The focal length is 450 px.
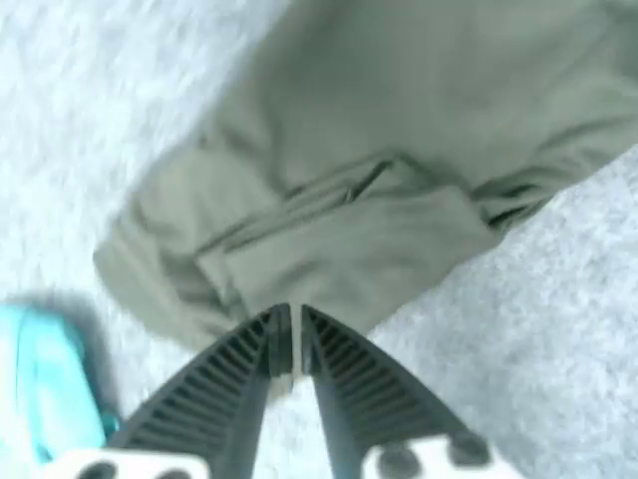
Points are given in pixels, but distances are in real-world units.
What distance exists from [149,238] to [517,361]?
19.5 cm

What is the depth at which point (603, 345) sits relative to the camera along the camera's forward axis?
0.23m

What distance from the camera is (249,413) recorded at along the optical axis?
97 mm

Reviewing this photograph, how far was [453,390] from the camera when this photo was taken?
0.786 ft

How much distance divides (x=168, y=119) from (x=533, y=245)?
18.0cm

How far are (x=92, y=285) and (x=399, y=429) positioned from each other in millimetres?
204

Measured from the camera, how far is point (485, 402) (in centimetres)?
24.1

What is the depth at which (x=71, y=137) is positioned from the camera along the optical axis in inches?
8.77

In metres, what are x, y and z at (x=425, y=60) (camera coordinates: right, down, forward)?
(0.045, -0.069, 0.180)

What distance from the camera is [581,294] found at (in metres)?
0.22

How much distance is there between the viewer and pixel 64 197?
231mm

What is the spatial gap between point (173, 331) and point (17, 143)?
0.12 metres

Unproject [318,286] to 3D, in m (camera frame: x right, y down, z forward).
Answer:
(0.004, 0.025, 0.217)

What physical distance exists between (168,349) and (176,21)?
164 mm

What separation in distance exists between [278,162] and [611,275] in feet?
0.54

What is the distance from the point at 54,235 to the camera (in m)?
0.23

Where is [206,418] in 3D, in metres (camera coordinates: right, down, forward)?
(-0.020, 0.035, 0.087)

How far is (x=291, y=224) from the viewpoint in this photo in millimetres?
210
